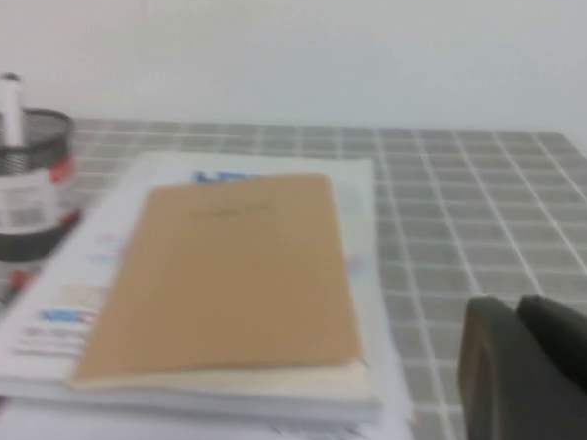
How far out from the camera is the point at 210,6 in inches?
25.60

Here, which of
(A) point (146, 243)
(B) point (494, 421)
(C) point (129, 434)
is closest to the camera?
(B) point (494, 421)

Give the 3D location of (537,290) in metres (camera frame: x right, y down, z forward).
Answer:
(0.180, 0.052, 0.448)

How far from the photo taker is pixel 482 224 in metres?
0.53

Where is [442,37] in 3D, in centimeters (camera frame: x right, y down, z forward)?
(16.5, -20.3, 67.4)

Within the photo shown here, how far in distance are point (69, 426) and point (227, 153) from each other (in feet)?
1.31

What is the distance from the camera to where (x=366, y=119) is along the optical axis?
2.357 ft

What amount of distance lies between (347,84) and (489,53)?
0.16 m

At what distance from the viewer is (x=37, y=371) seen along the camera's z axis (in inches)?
11.25

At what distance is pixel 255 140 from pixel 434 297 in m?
0.32

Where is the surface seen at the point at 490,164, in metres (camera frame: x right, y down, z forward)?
(0.209, -0.059, 0.643)

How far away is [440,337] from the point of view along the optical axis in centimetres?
39.8

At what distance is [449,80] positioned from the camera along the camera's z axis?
2.289 ft

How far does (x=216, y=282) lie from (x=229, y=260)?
0.02 meters

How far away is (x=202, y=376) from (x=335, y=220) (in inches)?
6.01

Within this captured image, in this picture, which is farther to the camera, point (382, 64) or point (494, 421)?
point (382, 64)

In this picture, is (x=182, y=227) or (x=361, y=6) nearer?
(x=182, y=227)

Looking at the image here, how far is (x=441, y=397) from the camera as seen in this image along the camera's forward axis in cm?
35.1

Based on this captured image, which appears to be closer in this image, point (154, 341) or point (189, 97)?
point (154, 341)

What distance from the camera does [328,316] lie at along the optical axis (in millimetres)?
307

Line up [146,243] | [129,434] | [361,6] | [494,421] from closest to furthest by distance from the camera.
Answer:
[494,421] → [129,434] → [146,243] → [361,6]

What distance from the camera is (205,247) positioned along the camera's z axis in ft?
1.19

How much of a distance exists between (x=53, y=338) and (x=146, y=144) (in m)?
0.39
